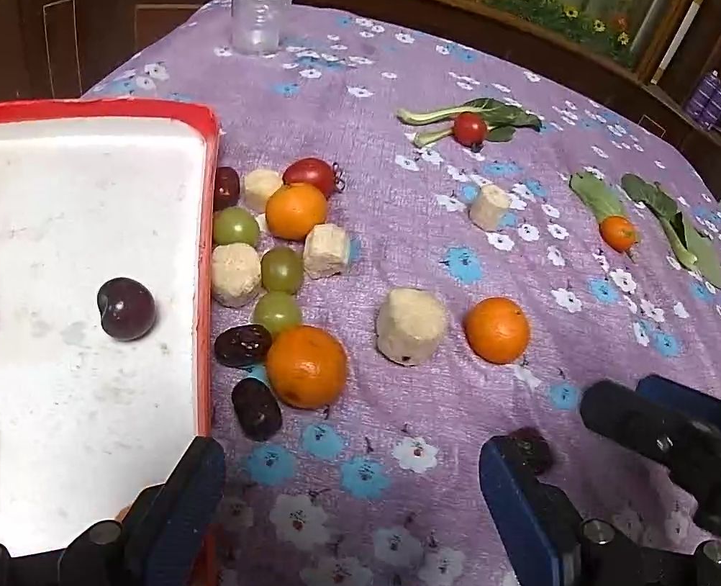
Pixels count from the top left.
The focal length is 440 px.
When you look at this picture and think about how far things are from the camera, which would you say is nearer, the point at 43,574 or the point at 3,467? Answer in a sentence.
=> In this photo, of the point at 43,574 and the point at 3,467, the one closer to the camera is the point at 43,574.
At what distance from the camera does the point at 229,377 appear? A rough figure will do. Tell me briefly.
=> The point at 229,377 is at a depth of 8 in.
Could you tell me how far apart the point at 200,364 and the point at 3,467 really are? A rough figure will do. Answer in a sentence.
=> Measured point to point, the point at 200,364 and the point at 3,467 are 4 in apart.
